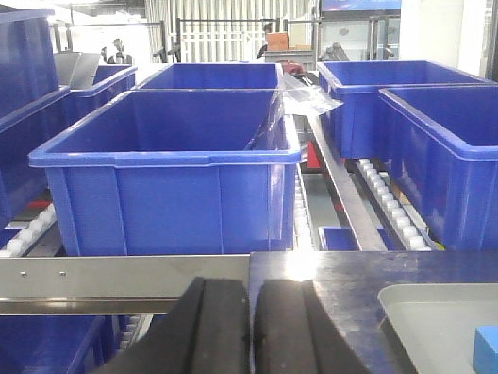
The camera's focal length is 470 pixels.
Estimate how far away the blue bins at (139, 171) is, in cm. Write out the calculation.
Actual span ≈ 31.9 cm
Edge pixels: (47, 173), (294, 170)
Apparent span = √((294 - 47)² + (173 - 170)²) = 247 px
Depth = focal length · actual span / apparent span = 470 · 31.9 / 247 = 60.7 cm
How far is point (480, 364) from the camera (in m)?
0.349
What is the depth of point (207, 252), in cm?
64.5
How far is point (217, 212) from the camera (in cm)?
62.0
